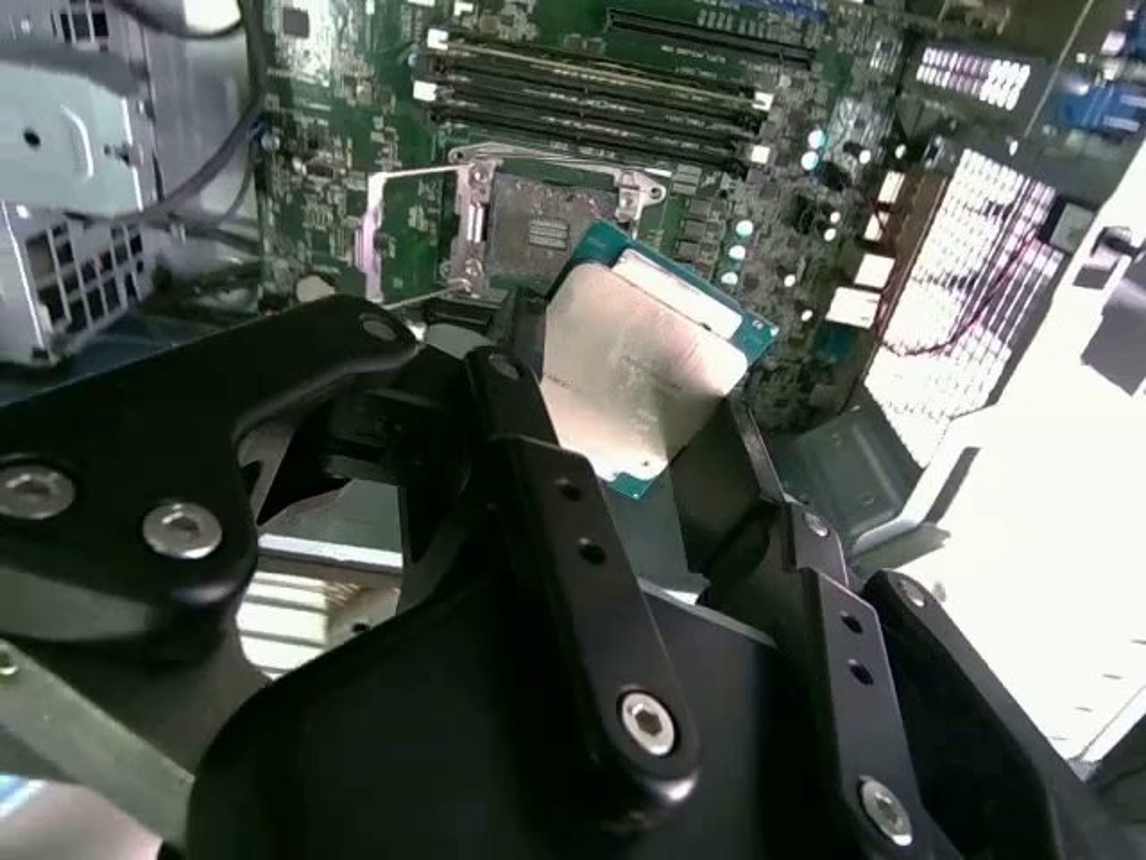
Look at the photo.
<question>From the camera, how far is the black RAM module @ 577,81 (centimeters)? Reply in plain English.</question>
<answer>Around 31.1 cm.</answer>
